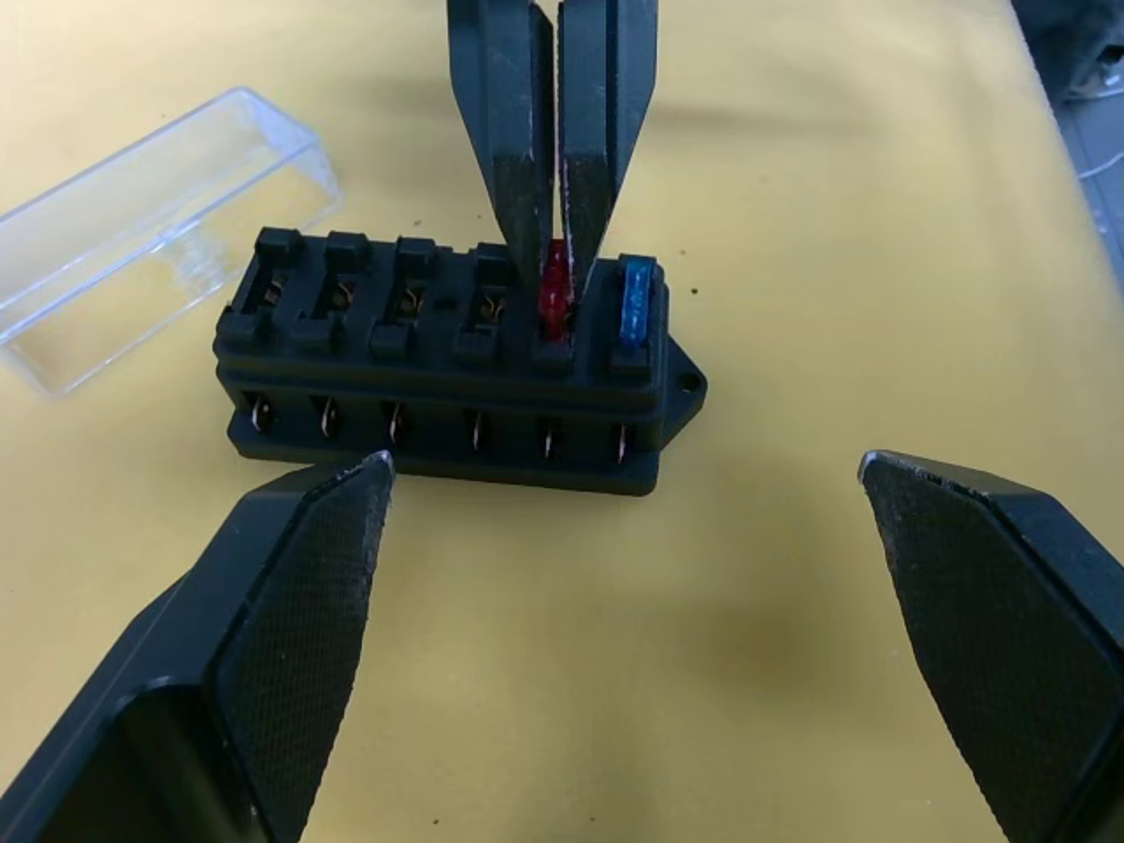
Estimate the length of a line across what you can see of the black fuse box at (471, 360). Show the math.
Physical span ≈ 10.0 cm
Endpoints: (217, 337), (705, 383)
Apparent span = √((705 - 217)² + (383 - 337)²) = 490 px
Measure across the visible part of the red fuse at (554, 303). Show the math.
Physical span ≈ 1.8 cm
Endpoints: (554, 239), (554, 339)
Apparent span = 339 - 239 = 100 px
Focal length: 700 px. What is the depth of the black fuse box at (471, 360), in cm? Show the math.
Depth = focal length × physical span / apparent span = 700 × 10.0 / 490 = 14.3 cm
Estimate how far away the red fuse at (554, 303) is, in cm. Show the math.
Depth = focal length × physical span / apparent span = 700 × 1.8 / 100 = 12.6 cm
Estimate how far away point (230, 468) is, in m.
0.152
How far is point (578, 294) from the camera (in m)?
0.128
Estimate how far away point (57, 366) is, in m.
0.163
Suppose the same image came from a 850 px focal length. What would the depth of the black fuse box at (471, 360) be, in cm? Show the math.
Depth = focal length × physical span / apparent span = 850 × 10.0 / 490 = 17.3 cm
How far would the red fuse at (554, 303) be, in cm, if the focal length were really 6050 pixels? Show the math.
Depth = focal length × physical span / apparent span = 6050 × 1.8 / 100 = 108.9 cm
